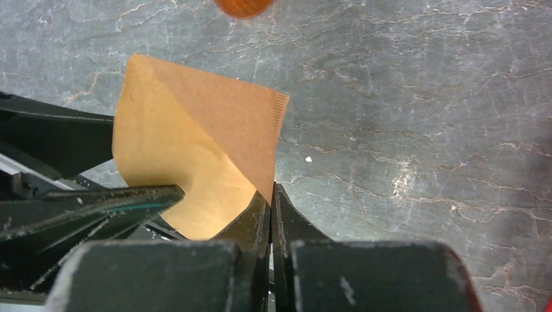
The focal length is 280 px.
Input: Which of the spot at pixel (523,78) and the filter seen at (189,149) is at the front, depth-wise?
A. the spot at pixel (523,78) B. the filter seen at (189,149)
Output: B
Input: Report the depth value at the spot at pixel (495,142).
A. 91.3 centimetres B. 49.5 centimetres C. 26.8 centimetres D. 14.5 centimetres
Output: C
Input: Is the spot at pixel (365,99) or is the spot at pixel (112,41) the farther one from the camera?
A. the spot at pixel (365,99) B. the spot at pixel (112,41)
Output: B
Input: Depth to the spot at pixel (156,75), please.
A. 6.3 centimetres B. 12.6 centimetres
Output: B
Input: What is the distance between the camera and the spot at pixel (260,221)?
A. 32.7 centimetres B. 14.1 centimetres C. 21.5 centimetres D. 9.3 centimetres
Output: D
